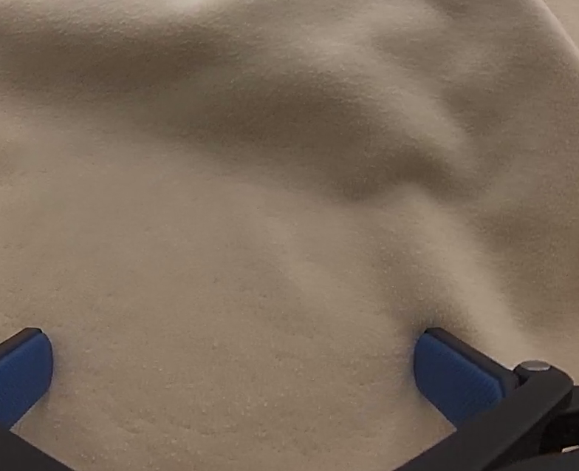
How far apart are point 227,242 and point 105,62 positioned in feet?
0.215

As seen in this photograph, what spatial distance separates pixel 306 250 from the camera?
15.2 cm

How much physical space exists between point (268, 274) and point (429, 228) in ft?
0.159

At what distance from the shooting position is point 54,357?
138 millimetres

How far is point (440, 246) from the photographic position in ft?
0.512

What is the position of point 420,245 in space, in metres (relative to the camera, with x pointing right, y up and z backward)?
(0.038, -0.003, -0.156)

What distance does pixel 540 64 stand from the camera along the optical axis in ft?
0.507

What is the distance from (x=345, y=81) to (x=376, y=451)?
0.103 meters

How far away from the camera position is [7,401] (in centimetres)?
10.5

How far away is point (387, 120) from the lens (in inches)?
6.12

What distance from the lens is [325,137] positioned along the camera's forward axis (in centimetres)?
15.6

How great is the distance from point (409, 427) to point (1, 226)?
12.9 centimetres

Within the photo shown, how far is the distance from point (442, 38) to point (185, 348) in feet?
0.386

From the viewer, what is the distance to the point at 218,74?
0.153 metres

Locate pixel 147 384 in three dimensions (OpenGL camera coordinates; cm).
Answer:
(-3.7, -4.0, -14.0)

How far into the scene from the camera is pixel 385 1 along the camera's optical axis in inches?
6.23

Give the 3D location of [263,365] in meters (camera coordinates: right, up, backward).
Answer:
(-0.007, -0.034, -0.144)
